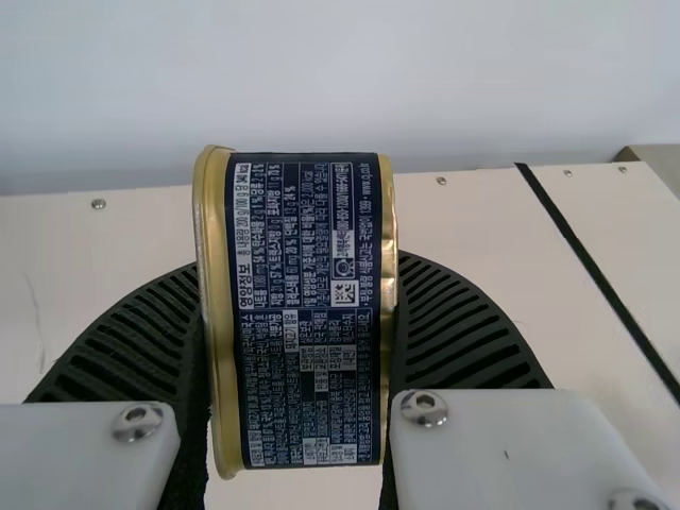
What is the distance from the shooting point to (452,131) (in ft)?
2.082

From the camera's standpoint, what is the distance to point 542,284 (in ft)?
1.772

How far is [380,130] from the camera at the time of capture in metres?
0.594

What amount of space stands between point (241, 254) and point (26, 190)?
21.19 inches

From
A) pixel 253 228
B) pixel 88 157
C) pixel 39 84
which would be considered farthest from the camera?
pixel 88 157

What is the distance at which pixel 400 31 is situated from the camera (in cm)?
47.9

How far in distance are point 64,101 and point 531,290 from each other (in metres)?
0.582

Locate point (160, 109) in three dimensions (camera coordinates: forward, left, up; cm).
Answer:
(46.8, 20.4, 15.7)

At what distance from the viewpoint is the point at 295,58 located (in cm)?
47.0

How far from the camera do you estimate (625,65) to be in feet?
2.029

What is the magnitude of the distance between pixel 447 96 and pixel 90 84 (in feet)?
1.429

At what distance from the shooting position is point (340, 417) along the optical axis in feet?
0.346

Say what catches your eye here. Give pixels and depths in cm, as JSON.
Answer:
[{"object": "can", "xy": [307, 319], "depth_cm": 10.0}]

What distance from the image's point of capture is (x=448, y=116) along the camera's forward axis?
607mm

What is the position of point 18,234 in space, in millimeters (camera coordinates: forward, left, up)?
(394, 309, 13)

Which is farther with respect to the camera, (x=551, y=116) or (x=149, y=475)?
(x=551, y=116)

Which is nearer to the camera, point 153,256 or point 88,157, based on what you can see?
point 153,256

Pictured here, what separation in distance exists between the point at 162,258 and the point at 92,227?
7.6 cm
